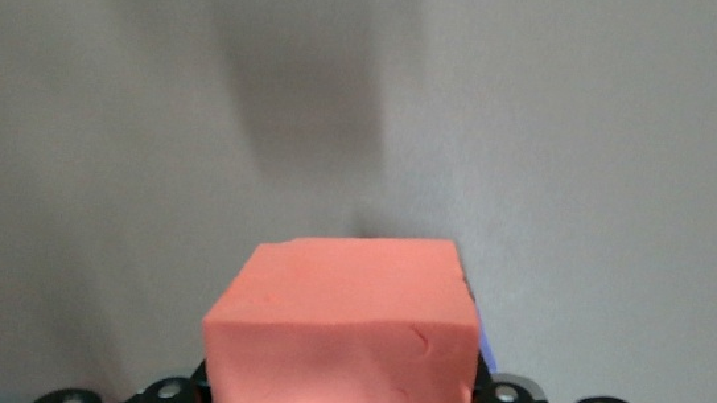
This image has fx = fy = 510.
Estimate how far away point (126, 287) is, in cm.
29.4
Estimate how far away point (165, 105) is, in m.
0.264
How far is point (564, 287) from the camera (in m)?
0.298
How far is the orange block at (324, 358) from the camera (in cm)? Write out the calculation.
Physical size ≈ 6.1 cm
Opposite edges: (207, 358), (476, 358)
Apparent size = 476 - 207 = 269 px
Depth = focal length × physical size / apparent size = 510 × 6.1 / 269 = 11.6 cm
